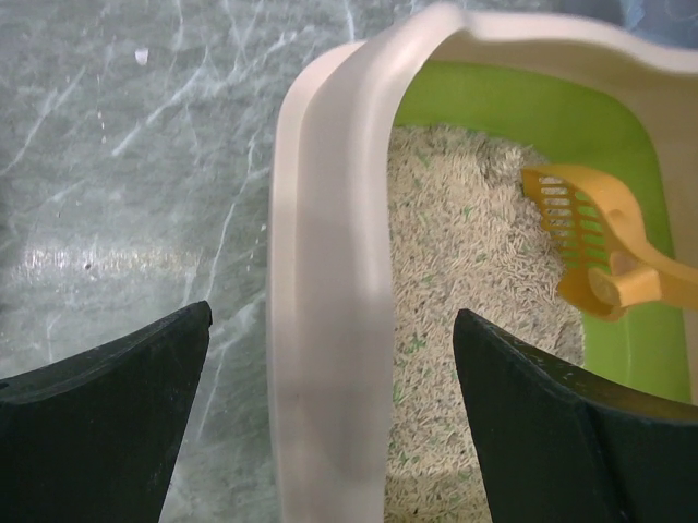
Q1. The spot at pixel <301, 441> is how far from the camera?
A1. Looks like 19.3 cm.

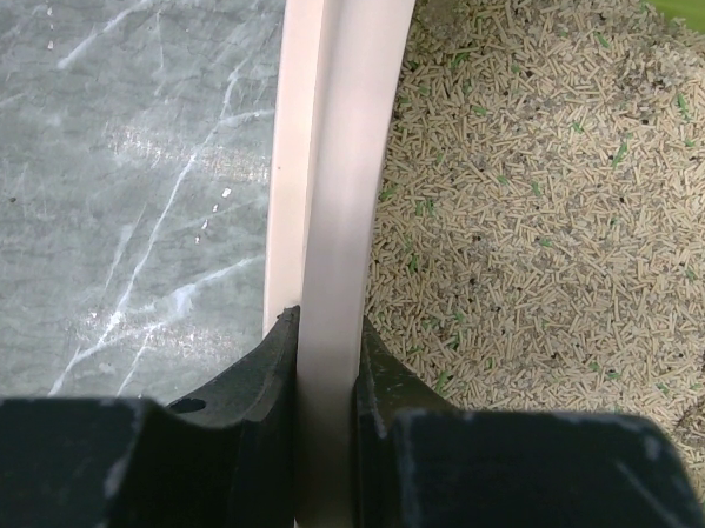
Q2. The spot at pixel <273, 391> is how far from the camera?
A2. Looks like 8.3 cm.

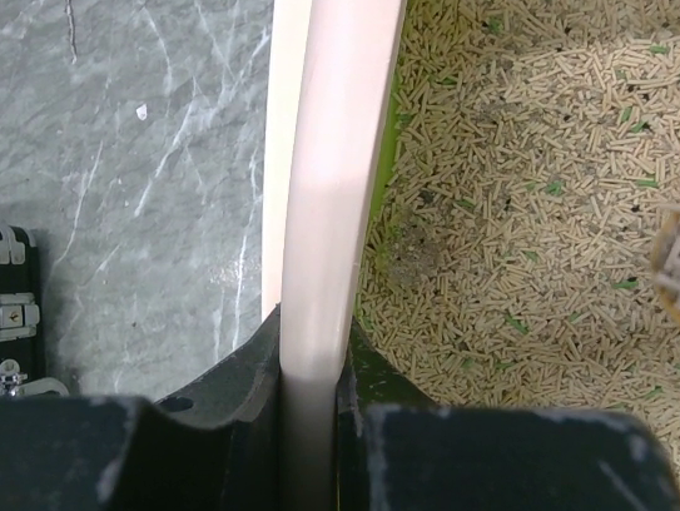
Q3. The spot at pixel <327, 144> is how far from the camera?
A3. Looks like 7.8 cm.

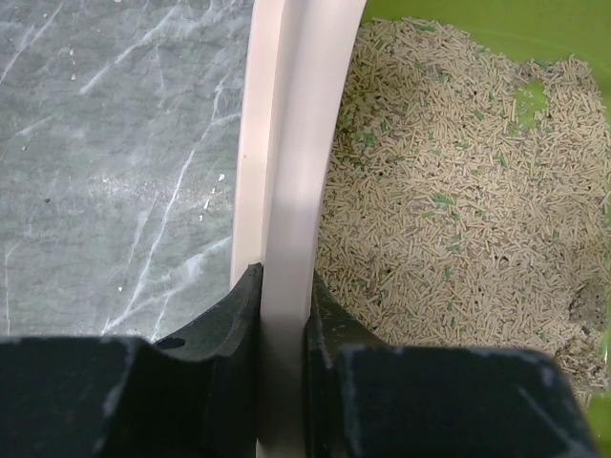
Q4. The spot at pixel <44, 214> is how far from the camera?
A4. Looks like 22.9 cm.

